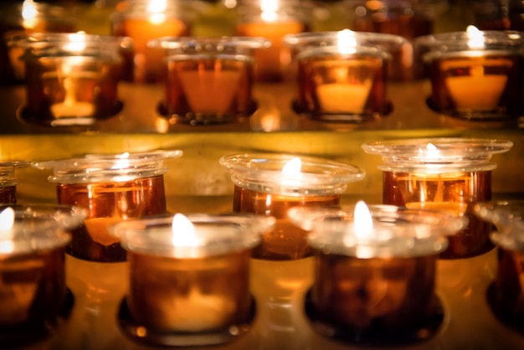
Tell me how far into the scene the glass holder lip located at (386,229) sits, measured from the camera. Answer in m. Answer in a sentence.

The glass holder lip located at (386,229) lies at roughly 0.358 metres from the camera.

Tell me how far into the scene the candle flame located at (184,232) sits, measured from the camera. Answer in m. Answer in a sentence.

The candle flame located at (184,232) lies at roughly 0.351 metres from the camera.

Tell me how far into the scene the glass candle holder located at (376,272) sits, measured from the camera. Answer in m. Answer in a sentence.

The glass candle holder located at (376,272) lies at roughly 0.336 metres from the camera.

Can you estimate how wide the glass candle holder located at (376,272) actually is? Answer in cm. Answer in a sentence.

The glass candle holder located at (376,272) is roughly 7.3 centimetres across.

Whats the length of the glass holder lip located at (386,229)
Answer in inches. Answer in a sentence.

A ruler laid along the glass holder lip located at (386,229) would read about 3.0 inches.

